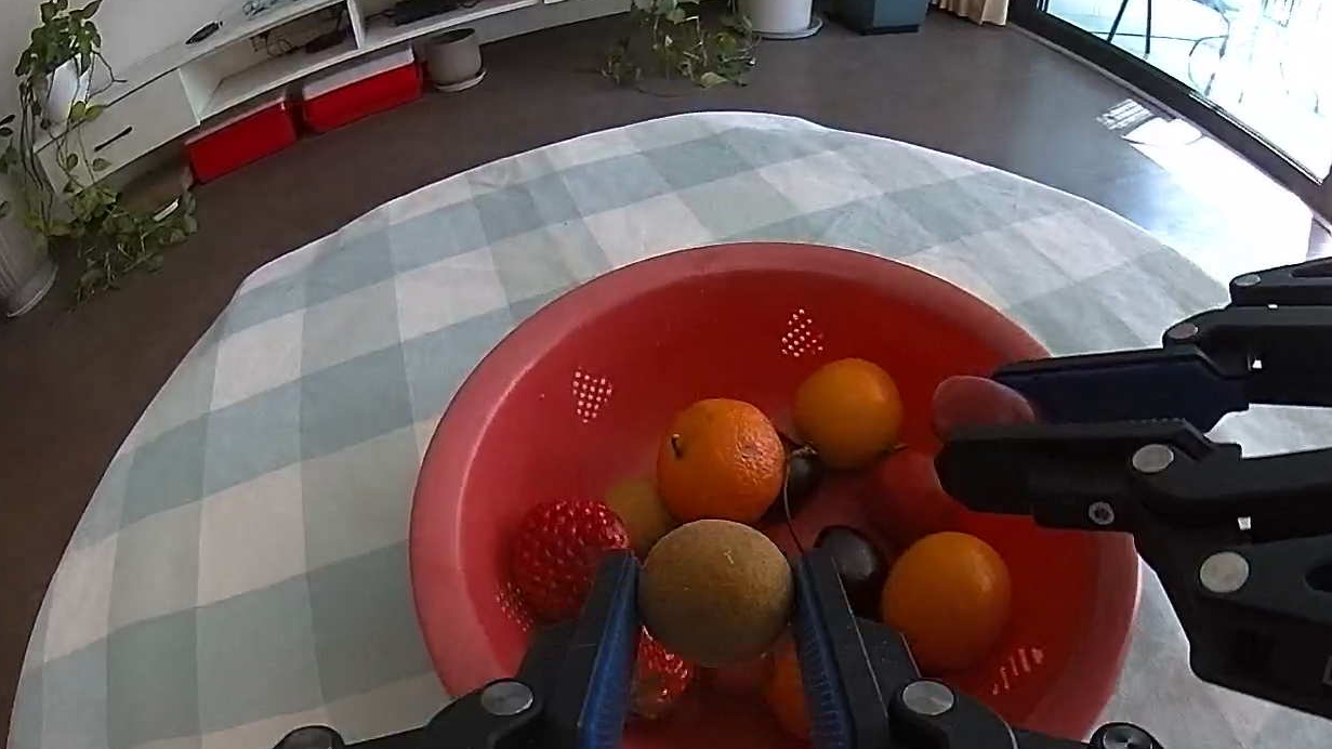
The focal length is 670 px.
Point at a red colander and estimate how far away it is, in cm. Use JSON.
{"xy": [517, 401], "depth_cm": 19.6}
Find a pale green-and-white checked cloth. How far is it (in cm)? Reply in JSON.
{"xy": [280, 401], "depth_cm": 26.2}
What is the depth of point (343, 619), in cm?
19.6
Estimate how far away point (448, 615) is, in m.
0.14
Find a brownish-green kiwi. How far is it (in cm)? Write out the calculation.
Position in the image: (716, 591)
Edges: (640, 594), (792, 594)
Apparent size = 792 − 640 = 152 px
True size ≈ 2.6 cm
Depth = focal length × true size / apparent size = 670 × 2.6 / 152 = 11.5 cm
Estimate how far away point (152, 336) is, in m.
1.04
